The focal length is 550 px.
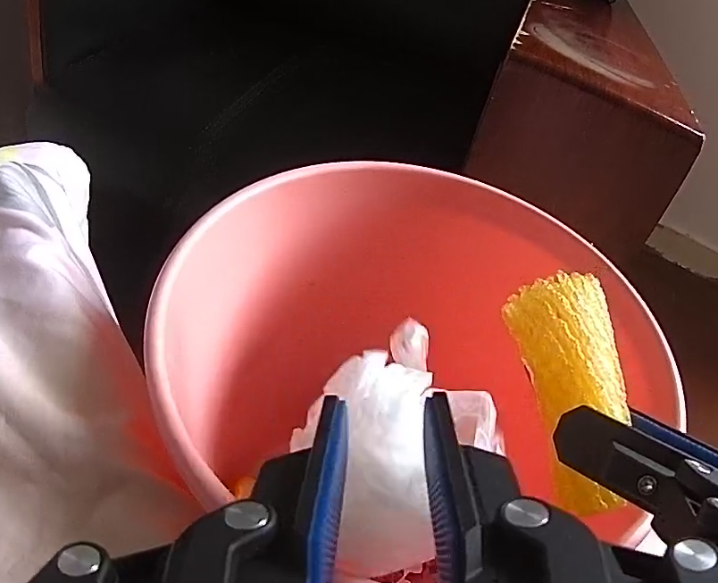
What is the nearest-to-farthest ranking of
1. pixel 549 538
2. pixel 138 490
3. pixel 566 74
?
pixel 549 538 < pixel 138 490 < pixel 566 74

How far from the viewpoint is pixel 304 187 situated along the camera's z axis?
0.267 m

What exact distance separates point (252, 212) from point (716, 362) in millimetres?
1137

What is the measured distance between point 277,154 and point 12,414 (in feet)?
1.426

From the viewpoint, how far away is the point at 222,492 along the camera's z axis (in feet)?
0.483

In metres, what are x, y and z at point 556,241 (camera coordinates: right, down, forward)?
(0.105, -0.026, 0.280)

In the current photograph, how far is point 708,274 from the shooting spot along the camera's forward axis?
120.7cm

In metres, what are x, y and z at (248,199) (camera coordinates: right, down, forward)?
(-0.050, -0.041, 0.244)

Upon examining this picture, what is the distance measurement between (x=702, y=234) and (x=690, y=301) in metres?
0.176

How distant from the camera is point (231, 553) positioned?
71 mm

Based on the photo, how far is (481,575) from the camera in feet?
0.234

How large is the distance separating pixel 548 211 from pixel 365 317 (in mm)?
224

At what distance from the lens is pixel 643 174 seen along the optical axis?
1.334 ft

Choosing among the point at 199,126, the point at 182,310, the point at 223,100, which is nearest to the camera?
the point at 182,310

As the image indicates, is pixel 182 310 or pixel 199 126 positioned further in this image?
pixel 199 126

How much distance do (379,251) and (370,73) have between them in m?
0.539

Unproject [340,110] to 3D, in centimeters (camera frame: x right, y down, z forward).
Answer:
(-2.4, -22.4, 65.7)

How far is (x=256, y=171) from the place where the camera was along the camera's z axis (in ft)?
1.789

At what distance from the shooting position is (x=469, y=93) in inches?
31.45

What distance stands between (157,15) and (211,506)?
32.62 inches

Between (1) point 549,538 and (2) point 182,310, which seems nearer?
(1) point 549,538

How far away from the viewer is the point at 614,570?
0.227ft
